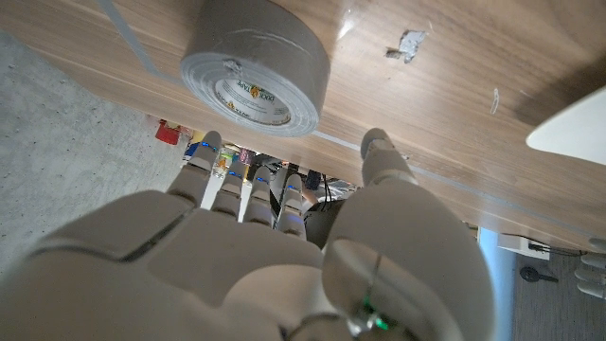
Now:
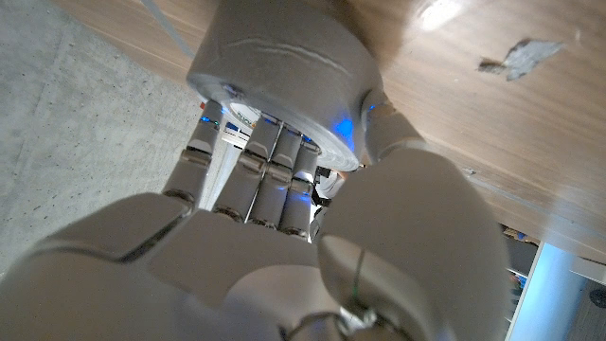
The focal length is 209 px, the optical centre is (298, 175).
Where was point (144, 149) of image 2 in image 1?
[90, 181]
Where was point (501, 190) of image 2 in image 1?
[431, 173]
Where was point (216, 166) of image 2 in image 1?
hidden
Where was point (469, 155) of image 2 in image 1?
[400, 140]
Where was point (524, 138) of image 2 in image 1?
[429, 113]
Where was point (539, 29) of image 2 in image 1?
[410, 23]
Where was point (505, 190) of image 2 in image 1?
[433, 172]
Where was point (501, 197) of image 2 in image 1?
[433, 181]
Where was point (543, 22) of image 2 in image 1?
[411, 18]
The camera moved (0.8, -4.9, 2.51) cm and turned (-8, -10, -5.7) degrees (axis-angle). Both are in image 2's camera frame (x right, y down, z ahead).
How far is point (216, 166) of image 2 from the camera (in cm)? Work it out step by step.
In image 1: hidden, so can't triangulate
Depth by eye: about 144.1 cm
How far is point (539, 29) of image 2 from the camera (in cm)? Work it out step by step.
In image 1: (410, 23)
Lens distortion: small, but non-square pixels can throw off triangulation
Depth by eye: about 9.0 cm
